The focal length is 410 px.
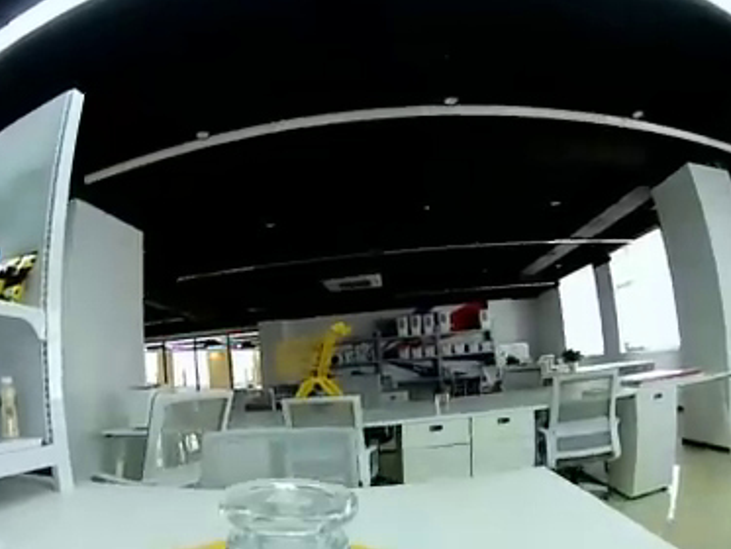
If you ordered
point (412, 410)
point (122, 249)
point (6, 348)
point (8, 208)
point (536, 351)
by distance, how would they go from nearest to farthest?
point (6, 348), point (8, 208), point (412, 410), point (122, 249), point (536, 351)

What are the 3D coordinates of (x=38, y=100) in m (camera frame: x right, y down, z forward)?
(-1.983, -1.257, 1.885)

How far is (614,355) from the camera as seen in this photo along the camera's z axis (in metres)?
4.76

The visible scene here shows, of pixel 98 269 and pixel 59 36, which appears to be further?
pixel 98 269

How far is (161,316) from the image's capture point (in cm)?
459.2

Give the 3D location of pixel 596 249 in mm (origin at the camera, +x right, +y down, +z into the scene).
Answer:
(3136, -452, 4986)

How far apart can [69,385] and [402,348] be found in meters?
3.70

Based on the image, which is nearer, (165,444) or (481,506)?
(481,506)

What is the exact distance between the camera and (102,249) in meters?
2.98

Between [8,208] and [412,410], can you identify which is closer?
[8,208]

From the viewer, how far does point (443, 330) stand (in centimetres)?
502.3

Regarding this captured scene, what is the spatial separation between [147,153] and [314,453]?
266.7 cm

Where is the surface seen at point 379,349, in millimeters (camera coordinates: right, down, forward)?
(174, 906, 4971)

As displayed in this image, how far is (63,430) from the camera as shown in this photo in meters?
0.89

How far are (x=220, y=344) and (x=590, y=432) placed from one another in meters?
3.88

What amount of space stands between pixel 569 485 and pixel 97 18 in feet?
8.90

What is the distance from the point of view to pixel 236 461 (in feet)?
3.38

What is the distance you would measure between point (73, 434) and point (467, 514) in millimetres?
2729

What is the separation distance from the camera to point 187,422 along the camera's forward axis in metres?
1.41

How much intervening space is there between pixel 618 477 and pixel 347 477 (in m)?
2.33

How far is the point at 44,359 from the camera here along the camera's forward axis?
87.7cm

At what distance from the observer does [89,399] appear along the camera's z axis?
2436mm

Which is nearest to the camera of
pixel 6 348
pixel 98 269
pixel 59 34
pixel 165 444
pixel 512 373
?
pixel 6 348
